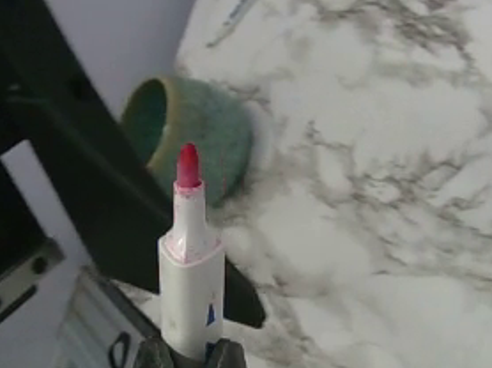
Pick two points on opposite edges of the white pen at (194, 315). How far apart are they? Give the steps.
Real size ≈ 1.2 cm
Endpoints: (161, 315), (222, 315)
Apparent size = 222 - 161 = 61 px
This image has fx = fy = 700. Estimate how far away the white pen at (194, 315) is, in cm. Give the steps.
Depth = focal length * real size / apparent size = 700 * 1.2 / 61 = 13.8 cm
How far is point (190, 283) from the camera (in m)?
0.13
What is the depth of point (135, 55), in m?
0.73
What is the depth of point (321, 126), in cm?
51.7
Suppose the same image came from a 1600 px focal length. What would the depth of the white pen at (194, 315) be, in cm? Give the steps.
Depth = focal length * real size / apparent size = 1600 * 1.2 / 61 = 31.5 cm
